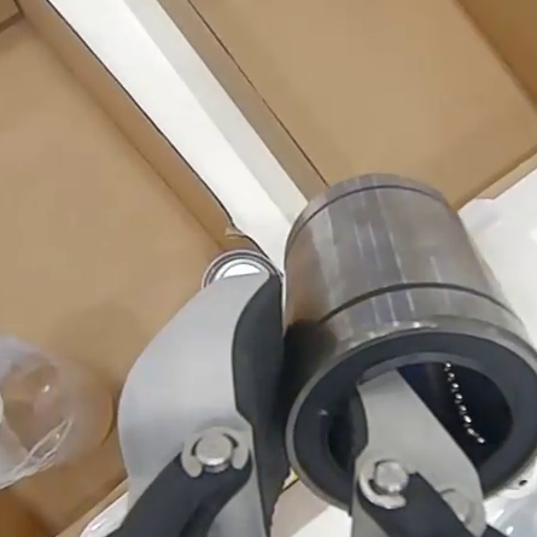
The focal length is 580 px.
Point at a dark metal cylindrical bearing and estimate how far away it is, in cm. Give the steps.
Location: (390, 284)
Edge pixels: (287, 342), (527, 340)
Apparent span = sqrt((527 - 287)^2 + (342 - 340)^2) = 240 px
True span: about 4.9 cm
Depth = focal length * true span / apparent span = 580 * 4.9 / 240 = 11.8 cm
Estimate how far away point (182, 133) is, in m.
0.403
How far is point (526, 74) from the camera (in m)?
0.441
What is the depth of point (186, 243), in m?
0.389
